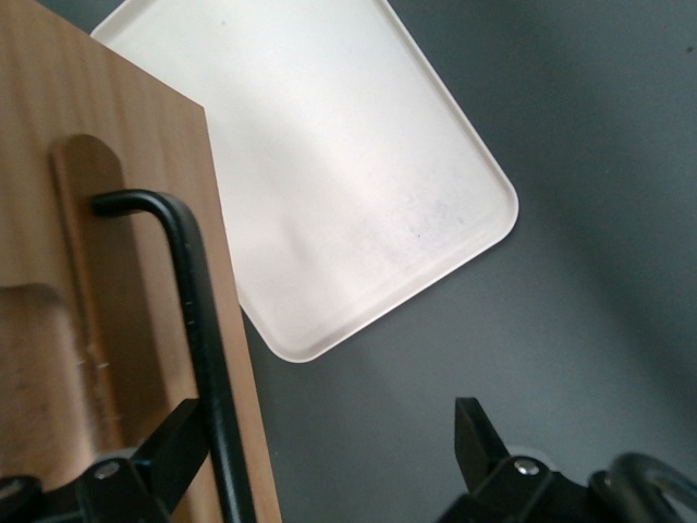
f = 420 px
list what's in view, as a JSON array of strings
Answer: ["white tray", "wooden panel", "black handle", "black gripper fingers", "grey surface"]
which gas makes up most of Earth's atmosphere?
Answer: Nitrogen
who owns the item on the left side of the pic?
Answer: Can't tell from the photo.
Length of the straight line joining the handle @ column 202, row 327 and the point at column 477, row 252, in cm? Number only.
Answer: 29.4
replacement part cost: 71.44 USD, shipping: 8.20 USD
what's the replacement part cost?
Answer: The replacement part costs 71.44 USD.
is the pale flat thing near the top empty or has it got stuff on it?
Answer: It's empty.
